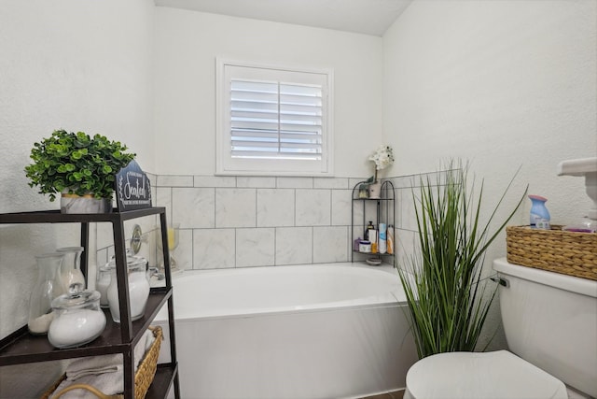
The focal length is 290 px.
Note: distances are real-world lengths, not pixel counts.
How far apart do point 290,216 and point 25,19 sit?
1.82m

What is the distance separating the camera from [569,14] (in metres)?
1.14

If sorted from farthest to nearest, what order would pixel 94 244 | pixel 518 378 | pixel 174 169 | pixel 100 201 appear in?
pixel 174 169 > pixel 94 244 > pixel 518 378 > pixel 100 201

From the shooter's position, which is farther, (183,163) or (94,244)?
(183,163)

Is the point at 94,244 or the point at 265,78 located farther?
the point at 265,78

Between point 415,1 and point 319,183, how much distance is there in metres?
1.48

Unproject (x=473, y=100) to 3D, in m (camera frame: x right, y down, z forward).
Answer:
(0.96, -0.54, 1.62)

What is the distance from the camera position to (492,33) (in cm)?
149

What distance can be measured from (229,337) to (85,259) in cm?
70

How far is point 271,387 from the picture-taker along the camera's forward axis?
138cm

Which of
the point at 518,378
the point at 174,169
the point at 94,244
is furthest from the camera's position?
the point at 174,169

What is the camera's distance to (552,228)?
1.11m

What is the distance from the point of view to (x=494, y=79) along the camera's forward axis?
4.86ft

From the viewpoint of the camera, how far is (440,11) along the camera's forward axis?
1.87m

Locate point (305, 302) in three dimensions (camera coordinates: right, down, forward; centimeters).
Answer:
(5, 78, 225)

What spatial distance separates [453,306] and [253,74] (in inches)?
80.3

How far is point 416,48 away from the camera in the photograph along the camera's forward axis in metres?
2.12

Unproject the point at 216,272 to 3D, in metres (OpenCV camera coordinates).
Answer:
(-0.59, 0.53, 2.15)

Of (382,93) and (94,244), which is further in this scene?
(382,93)

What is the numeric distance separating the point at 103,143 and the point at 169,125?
1.57m

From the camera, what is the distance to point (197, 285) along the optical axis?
6.70 feet

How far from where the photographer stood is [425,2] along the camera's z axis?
2004 millimetres

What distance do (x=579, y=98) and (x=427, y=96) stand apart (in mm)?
961
